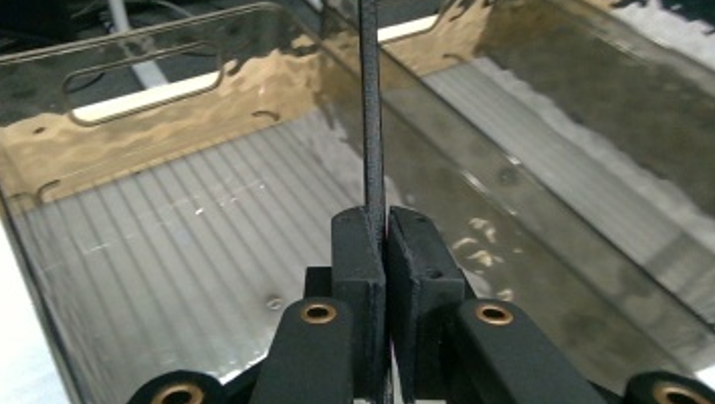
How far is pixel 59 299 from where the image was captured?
0.473 feet

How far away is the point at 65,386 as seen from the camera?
10.8cm

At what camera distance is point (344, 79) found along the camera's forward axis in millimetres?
225

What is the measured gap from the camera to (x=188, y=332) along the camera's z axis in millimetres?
196

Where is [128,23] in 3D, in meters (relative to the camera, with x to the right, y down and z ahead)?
(-0.745, -0.581, 1.405)

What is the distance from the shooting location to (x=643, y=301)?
0.542 ft

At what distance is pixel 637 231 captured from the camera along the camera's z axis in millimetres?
285

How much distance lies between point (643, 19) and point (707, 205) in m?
0.222

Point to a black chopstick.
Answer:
(374,126)

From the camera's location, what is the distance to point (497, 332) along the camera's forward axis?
0.218ft

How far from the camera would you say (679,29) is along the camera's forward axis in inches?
15.93

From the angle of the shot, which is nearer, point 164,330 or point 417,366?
point 417,366

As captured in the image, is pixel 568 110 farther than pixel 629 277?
Yes

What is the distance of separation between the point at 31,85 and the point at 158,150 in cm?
7.1

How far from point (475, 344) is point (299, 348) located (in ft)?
0.084

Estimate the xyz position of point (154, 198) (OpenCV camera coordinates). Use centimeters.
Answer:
(-11.3, -0.2, 23.9)

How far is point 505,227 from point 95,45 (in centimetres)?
20.1

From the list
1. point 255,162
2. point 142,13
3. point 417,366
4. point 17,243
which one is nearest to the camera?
point 417,366
